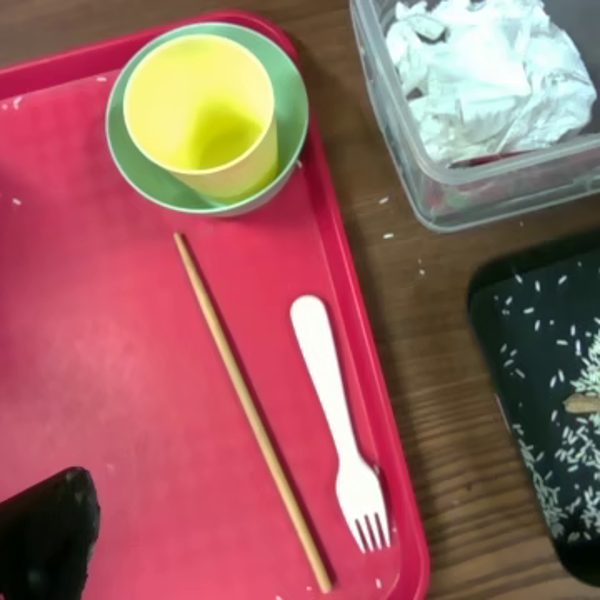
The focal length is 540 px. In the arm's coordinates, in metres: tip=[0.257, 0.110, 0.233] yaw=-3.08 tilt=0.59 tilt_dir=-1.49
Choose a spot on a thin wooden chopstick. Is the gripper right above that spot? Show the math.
Thin wooden chopstick: pixel (180, 242)
Going straight down, the gripper lands at: (360, 419)
Offset right in the image ≈ -0.117 m
Offset up in the image ≈ 0.110 m
Image right, in the arm's axes = (cos(yaw), sin(yaw)) = (cos(-3.08), sin(-3.08)) = (-0.998, -0.062)
Image up, in the arm's axes = (-sin(yaw), cos(yaw)) = (0.062, -0.998)
Move = offset right × image right + offset up × image up = -0.117 × (-0.998, -0.062) + 0.110 × (0.062, -0.998) = (0.124, -0.103) m
Target = tip + move = (0.257, 0.110) + (0.124, -0.103) = (0.381, 0.007) m
Distance to move = √(0.124² + (-0.103)²) = 0.161 m
Lined up (within 0.02 m)? 0.161 ≥ 0.02, so no
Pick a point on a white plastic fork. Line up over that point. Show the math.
White plastic fork: pixel (362, 500)
Going straight down, the gripper lands at: (360, 419)
Offset right in the image ≈ 0.001 m
Offset up in the image ≈ -0.047 m
Image right, in the arm's axes = (cos(yaw), sin(yaw)) = (cos(-3.08), sin(-3.08)) = (-0.998, -0.062)
Image up, in the arm's axes = (-sin(yaw), cos(yaw)) = (0.062, -0.998)
Move = offset right × image right + offset up × image up = 0.001 × (-0.998, -0.062) + (-0.047) × (0.062, -0.998) = (-0.004, 0.047) m
Target = tip + move = (0.257, 0.110) + (-0.004, 0.047) = (0.253, 0.157) m
Distance to move = √((-0.004)² + 0.047²) = 0.047 m
Lined up before moving (within 0.02 m)? 0.047 ≥ 0.02, so no
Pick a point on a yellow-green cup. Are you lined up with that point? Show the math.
Yellow-green cup: pixel (199, 99)
Going straight down, the gripper lands at: (360, 419)
Offset right in the image ≈ -0.094 m
Offset up in the image ≈ 0.181 m
Image right, in the arm's axes = (cos(yaw), sin(yaw)) = (cos(-3.08), sin(-3.08)) = (-0.998, -0.062)
Image up, in the arm's axes = (-sin(yaw), cos(yaw)) = (0.062, -0.998)
Move = offset right × image right + offset up × image up = -0.094 × (-0.998, -0.062) + 0.181 × (0.062, -0.998) = (0.105, -0.175) m
Target = tip + move = (0.257, 0.110) + (0.105, -0.175) = (0.362, -0.065) m
Distance to move = √(0.105² + (-0.175)²) = 0.204 m
Lined up (within 0.02 m)? 0.204 ≥ 0.02, so no
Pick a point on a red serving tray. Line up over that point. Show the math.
Red serving tray: pixel (54, 372)
Going straight down, the gripper lands at: (360, 419)
Offset right in the image ≈ -0.196 m
Offset up in the image ≈ 0.026 m
Image right, in the arm's axes = (cos(yaw), sin(yaw)) = (cos(-3.08), sin(-3.08)) = (-0.998, -0.062)
Image up, in the arm's axes = (-sin(yaw), cos(yaw)) = (0.062, -0.998)
Move = offset right × image right + offset up × image up = -0.196 × (-0.998, -0.062) + 0.026 × (0.062, -0.998) = (0.197, -0.014) m
Target = tip + move = (0.257, 0.110) + (0.197, -0.014) = (0.454, 0.096) m
Distance to move = √(0.197² + (-0.014)²) = 0.197 m
Lined up before moving (within 0.02 m)? 0.197 ≥ 0.02, so no
